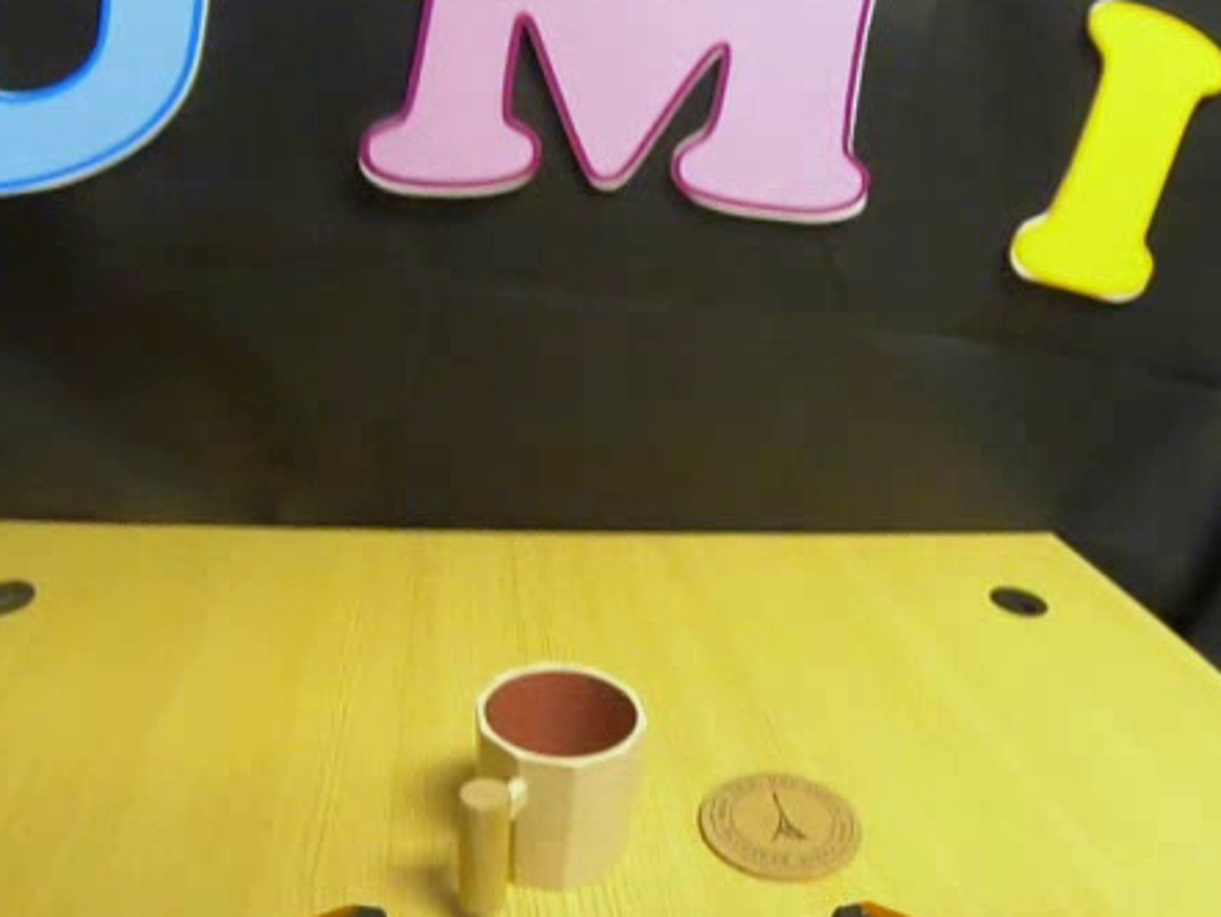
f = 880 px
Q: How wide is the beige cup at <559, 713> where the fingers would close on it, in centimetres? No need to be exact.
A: 7 cm
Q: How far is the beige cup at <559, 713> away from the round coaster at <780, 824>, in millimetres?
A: 149 mm
